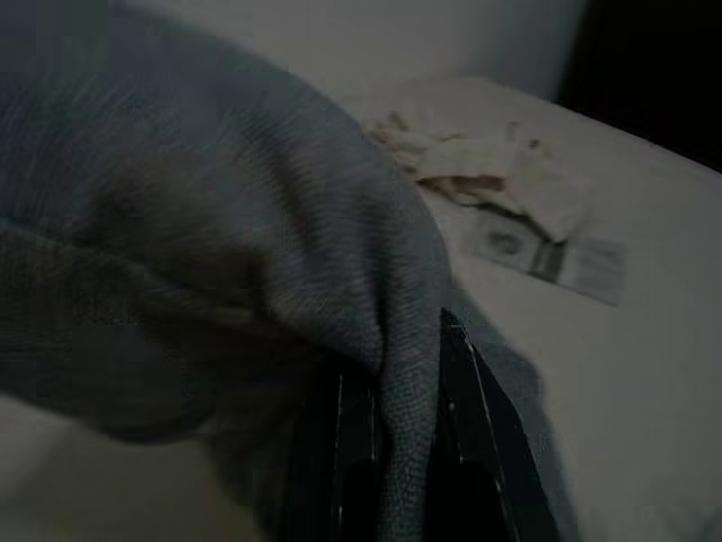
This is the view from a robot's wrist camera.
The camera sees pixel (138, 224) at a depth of 7.6 cm.
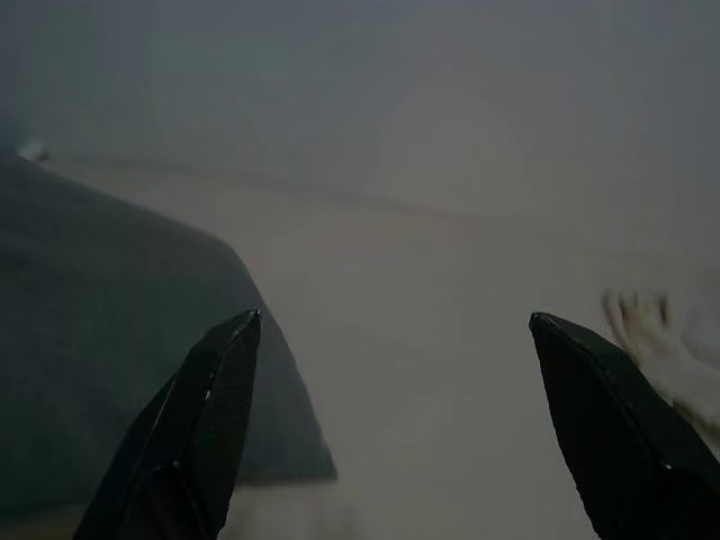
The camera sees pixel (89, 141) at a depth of 89.2 cm.
